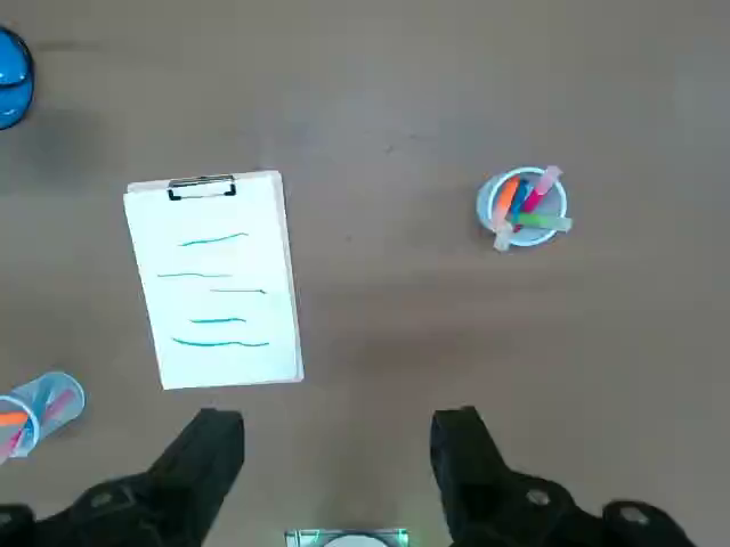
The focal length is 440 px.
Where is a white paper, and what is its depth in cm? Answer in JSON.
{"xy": [211, 285], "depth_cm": 64.0}
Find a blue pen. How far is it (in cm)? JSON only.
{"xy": [520, 196], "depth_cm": 54.6}
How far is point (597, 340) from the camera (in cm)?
63.0
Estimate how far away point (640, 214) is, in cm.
59.3
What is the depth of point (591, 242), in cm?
60.4
